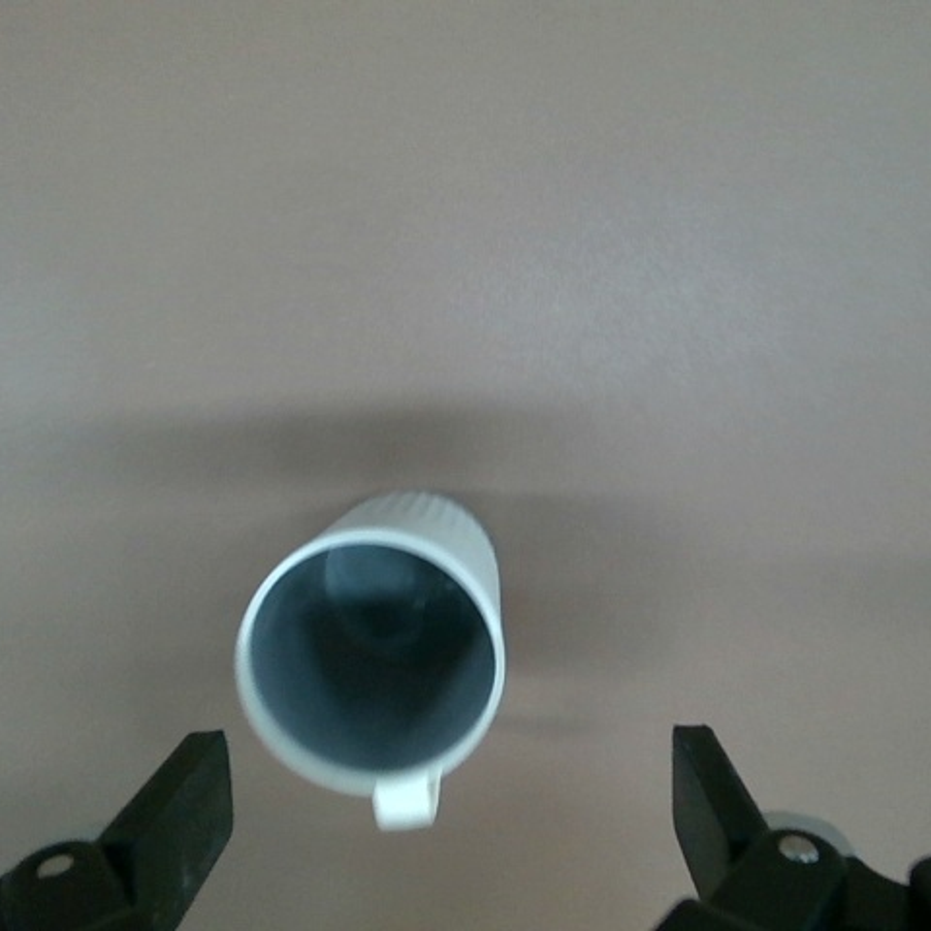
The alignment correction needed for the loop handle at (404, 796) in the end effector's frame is 0.020 m to the left and 0.055 m down.
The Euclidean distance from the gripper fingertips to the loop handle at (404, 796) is 0.093 m.
